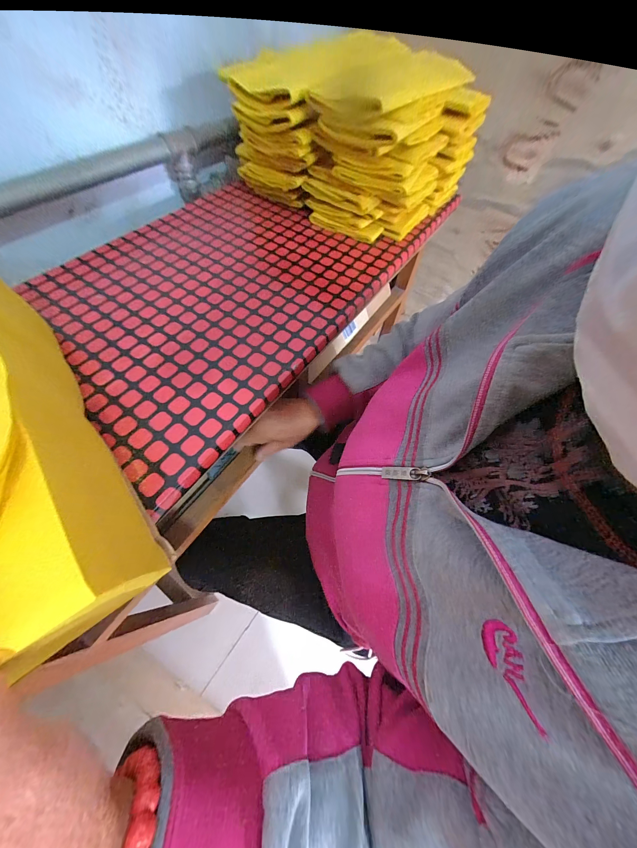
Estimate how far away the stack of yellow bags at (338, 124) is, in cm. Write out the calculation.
Edge pixels: (231, 105), (489, 105)
Physical span ≈ 46.1 cm
Span in pixels = 489 − 231 = 258 px
Focal length ≈ 270 px
Distance from the camera = focal length × physical span ÷ span in pixels = 270 × 46.1 ÷ 258 = 48.2 cm
